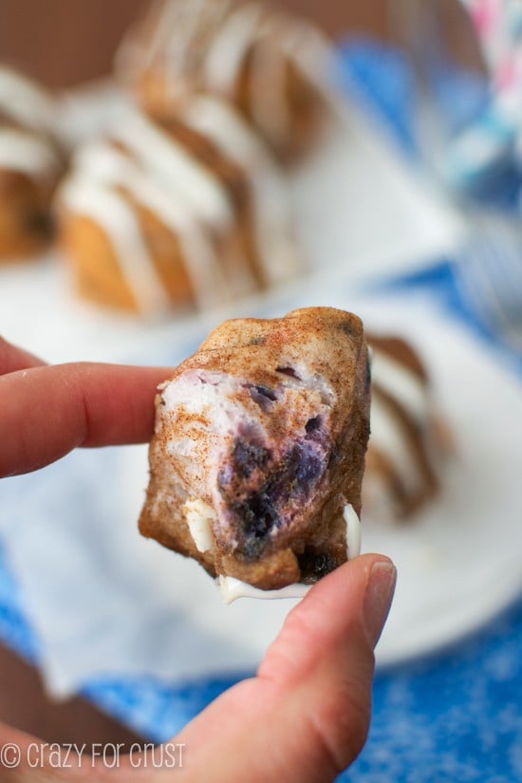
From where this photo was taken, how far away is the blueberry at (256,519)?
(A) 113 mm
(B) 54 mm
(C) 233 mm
C
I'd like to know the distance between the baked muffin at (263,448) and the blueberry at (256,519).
12 mm
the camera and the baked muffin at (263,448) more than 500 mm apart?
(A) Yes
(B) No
B
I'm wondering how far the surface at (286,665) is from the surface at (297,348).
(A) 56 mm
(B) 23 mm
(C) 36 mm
A
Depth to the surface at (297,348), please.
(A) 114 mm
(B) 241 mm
B
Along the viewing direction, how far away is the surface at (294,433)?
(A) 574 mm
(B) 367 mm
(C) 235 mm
C
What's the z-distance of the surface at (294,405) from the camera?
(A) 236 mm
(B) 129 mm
A
